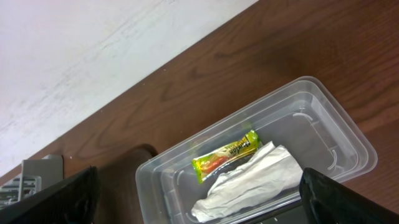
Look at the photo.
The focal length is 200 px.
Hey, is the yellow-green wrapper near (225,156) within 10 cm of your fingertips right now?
No.
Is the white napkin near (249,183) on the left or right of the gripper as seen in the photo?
right
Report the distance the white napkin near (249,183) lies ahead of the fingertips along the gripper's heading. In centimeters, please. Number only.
17.9
